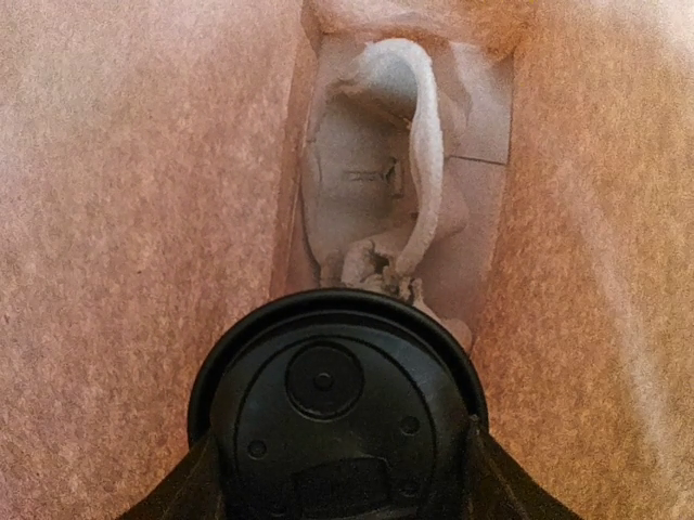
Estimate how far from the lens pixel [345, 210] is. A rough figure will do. Approx. 0.19 metres
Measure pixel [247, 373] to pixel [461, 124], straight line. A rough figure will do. Approx. 0.18 metres
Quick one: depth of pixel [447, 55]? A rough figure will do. Approx. 0.20 metres
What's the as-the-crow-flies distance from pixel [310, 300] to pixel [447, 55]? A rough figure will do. Approx. 0.19 metres
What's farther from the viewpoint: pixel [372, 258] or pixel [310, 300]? Pixel [372, 258]
